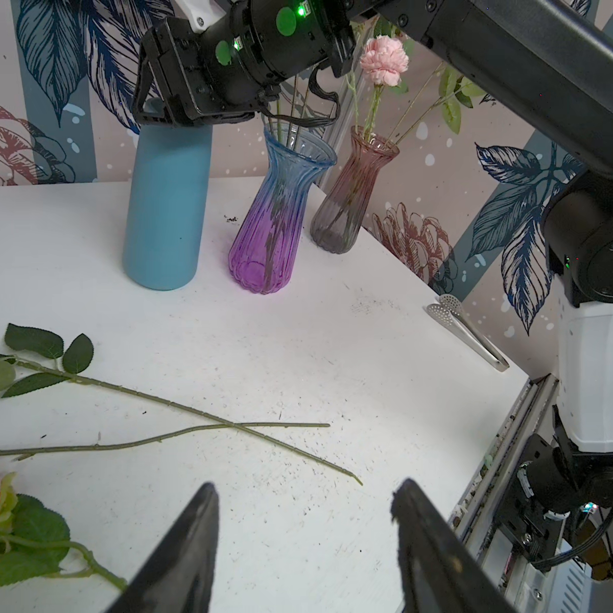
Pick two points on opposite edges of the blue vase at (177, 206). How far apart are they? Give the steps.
Actual size ≈ 8.7 cm
Edges: (130, 201), (204, 210)
Apparent size = sqrt((204 - 130)^2 + (210 - 201)^2) = 75 px
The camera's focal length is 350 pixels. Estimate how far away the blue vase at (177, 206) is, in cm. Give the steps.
Distance from the camera = focal length * actual size / apparent size = 350 * 8.7 / 75 = 40.6 cm
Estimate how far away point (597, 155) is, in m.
0.238
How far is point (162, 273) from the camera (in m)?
0.460
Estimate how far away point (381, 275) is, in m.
0.734
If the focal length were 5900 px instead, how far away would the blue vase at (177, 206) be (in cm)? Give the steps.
Distance from the camera = focal length * actual size / apparent size = 5900 * 8.7 / 75 = 684.4 cm
